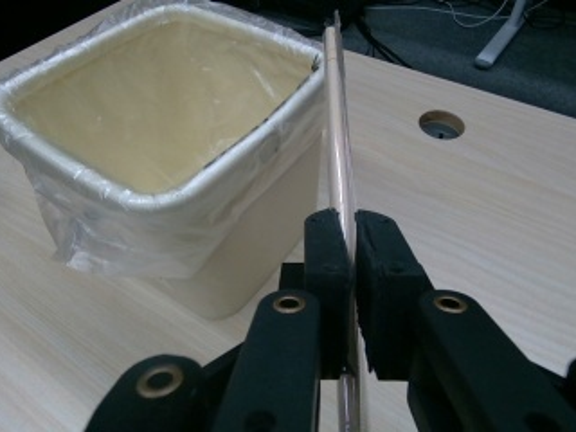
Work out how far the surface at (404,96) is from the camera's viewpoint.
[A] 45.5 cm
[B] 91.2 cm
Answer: [A]
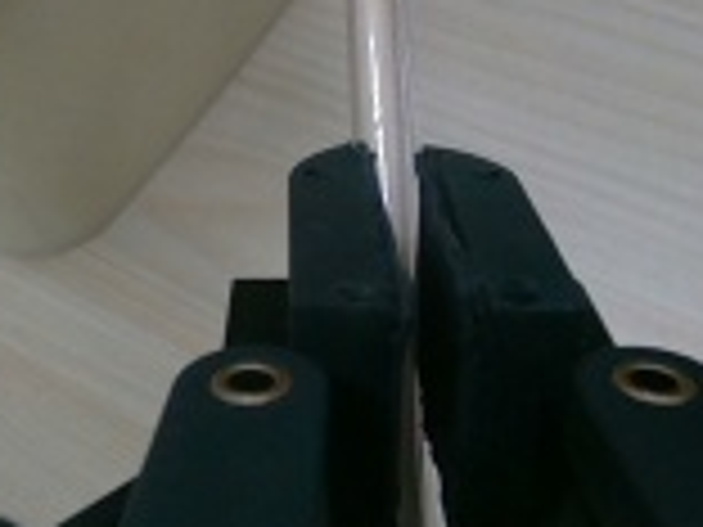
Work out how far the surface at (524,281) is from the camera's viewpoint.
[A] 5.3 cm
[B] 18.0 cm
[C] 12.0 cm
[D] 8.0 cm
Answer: [D]
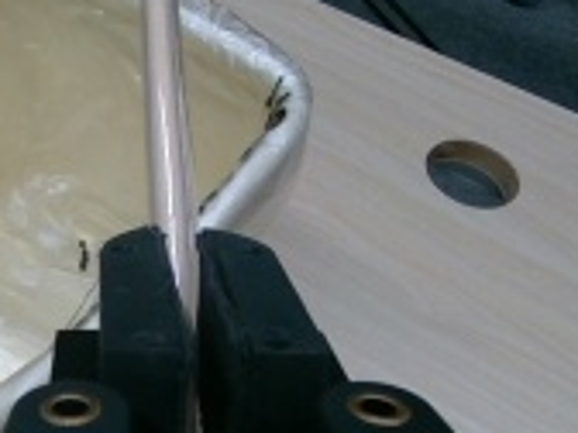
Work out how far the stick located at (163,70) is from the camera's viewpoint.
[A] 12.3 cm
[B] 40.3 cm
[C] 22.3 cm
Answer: [A]
